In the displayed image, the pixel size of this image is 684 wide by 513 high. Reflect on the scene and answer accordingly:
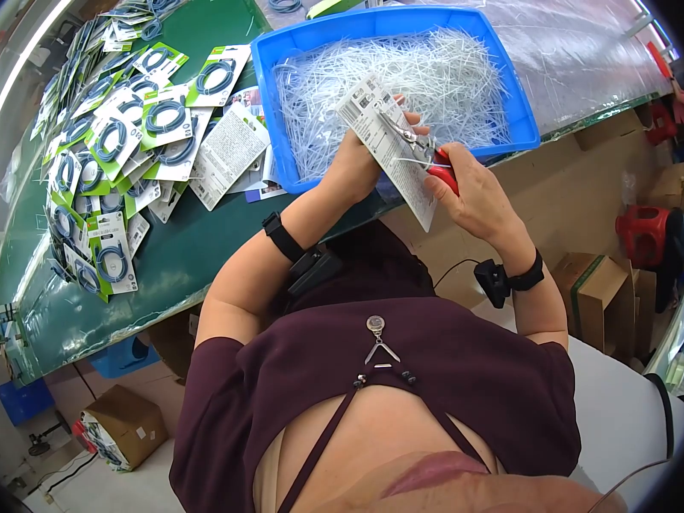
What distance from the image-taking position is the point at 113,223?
0.387m

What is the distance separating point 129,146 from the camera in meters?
0.308

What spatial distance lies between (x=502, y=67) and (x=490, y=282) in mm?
375

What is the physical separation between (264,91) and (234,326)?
33.8 cm

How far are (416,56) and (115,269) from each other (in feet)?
2.349

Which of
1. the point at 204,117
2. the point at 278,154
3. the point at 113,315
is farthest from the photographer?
the point at 113,315

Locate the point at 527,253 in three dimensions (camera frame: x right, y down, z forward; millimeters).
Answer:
(226, -2, 260)

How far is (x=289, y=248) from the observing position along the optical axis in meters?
0.306

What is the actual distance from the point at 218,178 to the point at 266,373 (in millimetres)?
346

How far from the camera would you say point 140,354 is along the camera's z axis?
99.7 cm

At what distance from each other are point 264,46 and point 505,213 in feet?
1.454

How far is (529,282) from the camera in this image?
27.2 cm

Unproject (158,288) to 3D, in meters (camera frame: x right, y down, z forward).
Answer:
(-0.386, 0.071, 0.453)

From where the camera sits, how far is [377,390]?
0.192 meters

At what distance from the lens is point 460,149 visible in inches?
10.39

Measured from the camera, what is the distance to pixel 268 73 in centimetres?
34.4

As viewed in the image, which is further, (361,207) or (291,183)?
(361,207)

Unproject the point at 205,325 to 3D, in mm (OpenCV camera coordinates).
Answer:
(-173, 89, 295)

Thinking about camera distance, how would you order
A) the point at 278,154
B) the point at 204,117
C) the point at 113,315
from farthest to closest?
1. the point at 113,315
2. the point at 204,117
3. the point at 278,154

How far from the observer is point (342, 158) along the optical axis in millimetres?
270

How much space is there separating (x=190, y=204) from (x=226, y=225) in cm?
9.2

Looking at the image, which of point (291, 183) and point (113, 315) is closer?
point (291, 183)
